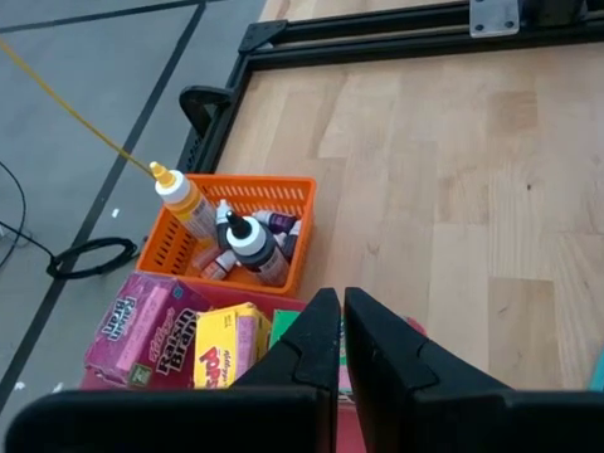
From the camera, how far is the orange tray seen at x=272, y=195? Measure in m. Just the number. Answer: 0.393
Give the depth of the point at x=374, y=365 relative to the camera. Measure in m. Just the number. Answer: 0.076
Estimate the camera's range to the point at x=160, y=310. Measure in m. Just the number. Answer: 0.258
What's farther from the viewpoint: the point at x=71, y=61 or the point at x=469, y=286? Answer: point at x=71, y=61
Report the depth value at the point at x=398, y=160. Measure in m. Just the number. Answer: 0.423
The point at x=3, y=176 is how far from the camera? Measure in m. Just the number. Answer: 2.026
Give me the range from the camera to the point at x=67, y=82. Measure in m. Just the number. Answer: 2.311
